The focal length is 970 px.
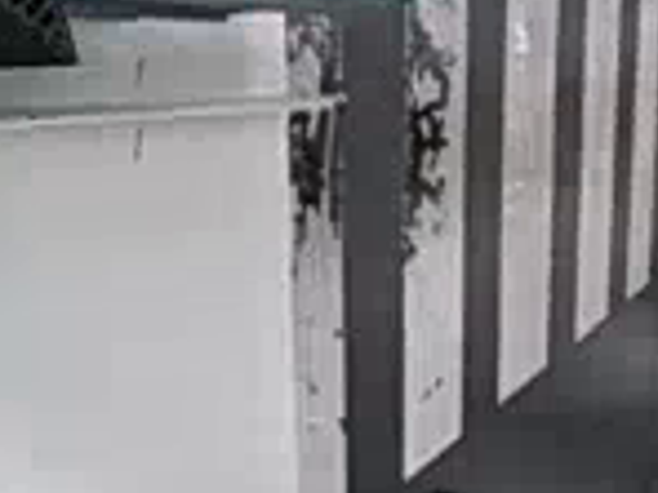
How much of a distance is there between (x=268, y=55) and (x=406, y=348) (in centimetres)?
203.9

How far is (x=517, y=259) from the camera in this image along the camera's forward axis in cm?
331.8

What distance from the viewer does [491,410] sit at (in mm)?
3201

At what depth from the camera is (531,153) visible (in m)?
3.356

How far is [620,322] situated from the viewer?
4.751 m

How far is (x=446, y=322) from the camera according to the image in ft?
9.208

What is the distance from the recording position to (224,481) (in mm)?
585

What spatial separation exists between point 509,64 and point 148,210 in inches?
107.07

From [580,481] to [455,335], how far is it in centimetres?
183.7

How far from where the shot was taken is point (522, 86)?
321.6 cm

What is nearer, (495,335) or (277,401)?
(277,401)

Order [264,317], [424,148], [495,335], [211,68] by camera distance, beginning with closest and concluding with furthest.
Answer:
[211,68] < [264,317] < [424,148] < [495,335]

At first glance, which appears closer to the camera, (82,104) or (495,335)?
(82,104)

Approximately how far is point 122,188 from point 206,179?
2.68 inches

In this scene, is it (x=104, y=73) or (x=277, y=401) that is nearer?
(x=104, y=73)

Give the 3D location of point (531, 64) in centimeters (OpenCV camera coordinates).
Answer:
(69.7, -62.4, 328.7)

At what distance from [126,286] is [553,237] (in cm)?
328.3

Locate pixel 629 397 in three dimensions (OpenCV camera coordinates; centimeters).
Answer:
(164.0, 82.4, 511.8)

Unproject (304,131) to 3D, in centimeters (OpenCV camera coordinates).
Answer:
(-4.6, -24.3, 205.7)

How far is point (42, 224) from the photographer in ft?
1.482

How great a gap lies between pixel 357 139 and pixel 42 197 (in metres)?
1.844

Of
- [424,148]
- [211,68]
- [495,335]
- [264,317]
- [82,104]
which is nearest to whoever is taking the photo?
[82,104]

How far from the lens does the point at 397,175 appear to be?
8.038 feet
